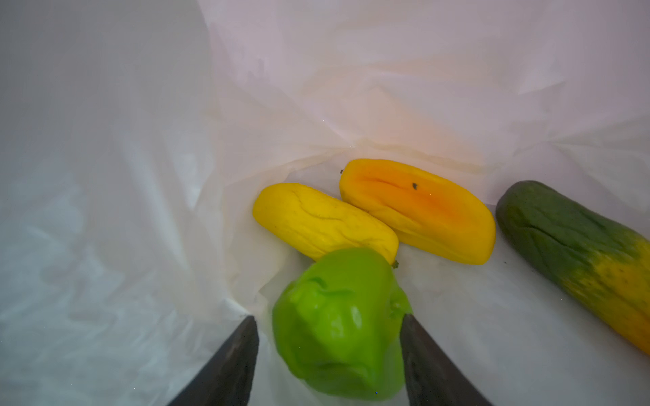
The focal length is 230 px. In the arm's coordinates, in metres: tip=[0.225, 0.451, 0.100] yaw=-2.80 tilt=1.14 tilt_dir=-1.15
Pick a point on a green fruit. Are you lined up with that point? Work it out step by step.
Green fruit: pixel (338, 323)
Where the gripper would land if lowered straight down: (329, 334)
Offset right in the image ≈ 0.005 m
Offset up in the image ≈ 0.005 m
Image right, in the arm's axes = (cos(yaw), sin(yaw)) = (cos(-2.80), sin(-2.80)) = (-0.942, -0.335)
Image up, in the arm's axes = (-sin(yaw), cos(yaw)) = (0.335, -0.942)
Move = offset right × image right + offset up × image up = 0.005 × (-0.942, -0.335) + 0.005 × (0.335, -0.942) = (-0.003, -0.006) m
Target = tip + move = (0.225, 0.451) + (-0.003, -0.006) = (0.222, 0.445) m
Distance to move = √((-0.003)² + (-0.006)²) = 0.007 m
Lined up (within 0.02 m)? 0.007 < 0.02, so yes
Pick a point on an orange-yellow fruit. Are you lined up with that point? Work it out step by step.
Orange-yellow fruit: pixel (418, 210)
Where the gripper would land if lowered straight down: (329, 334)
Offset right in the image ≈ 0.066 m
Offset up in the image ≈ 0.082 m
Image right, in the arm's axes = (cos(yaw), sin(yaw)) = (cos(-2.80), sin(-2.80)) = (-0.942, -0.335)
Image up, in the arm's axes = (-sin(yaw), cos(yaw)) = (0.335, -0.942)
Move = offset right × image right + offset up × image up = 0.066 × (-0.942, -0.335) + 0.082 × (0.335, -0.942) = (-0.035, -0.099) m
Target = tip + move = (0.225, 0.451) + (-0.035, -0.099) = (0.190, 0.352) m
Distance to move = √((-0.035)² + (-0.099)²) = 0.105 m
Lined up (within 0.02 m)? 0.105 ≥ 0.02, so no
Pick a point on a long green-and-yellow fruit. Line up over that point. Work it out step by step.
Long green-and-yellow fruit: pixel (576, 246)
Where the gripper would land if lowered straight down: (329, 334)
Offset right in the image ≈ 0.156 m
Offset up in the image ≈ 0.048 m
Image right, in the arm's axes = (cos(yaw), sin(yaw)) = (cos(-2.80), sin(-2.80)) = (-0.942, -0.335)
Image up, in the arm's axes = (-sin(yaw), cos(yaw)) = (0.335, -0.942)
Move = offset right × image right + offset up × image up = 0.156 × (-0.942, -0.335) + 0.048 × (0.335, -0.942) = (-0.131, -0.097) m
Target = tip + move = (0.225, 0.451) + (-0.131, -0.097) = (0.094, 0.354) m
Distance to move = √((-0.131)² + (-0.097)²) = 0.163 m
Lined up before moving (within 0.02 m)? 0.163 ≥ 0.02, so no
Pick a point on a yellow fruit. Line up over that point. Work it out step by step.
Yellow fruit: pixel (323, 225)
Where the gripper would land if lowered straight down: (329, 334)
Offset right in the image ≈ -0.007 m
Offset up in the image ≈ 0.074 m
Image right, in the arm's axes = (cos(yaw), sin(yaw)) = (cos(-2.80), sin(-2.80)) = (-0.942, -0.335)
Image up, in the arm's axes = (-sin(yaw), cos(yaw)) = (0.335, -0.942)
Move = offset right × image right + offset up × image up = -0.007 × (-0.942, -0.335) + 0.074 × (0.335, -0.942) = (0.031, -0.067) m
Target = tip + move = (0.225, 0.451) + (0.031, -0.067) = (0.256, 0.384) m
Distance to move = √(0.031² + (-0.067)²) = 0.074 m
Lined up before moving (within 0.02 m)? 0.074 ≥ 0.02, so no
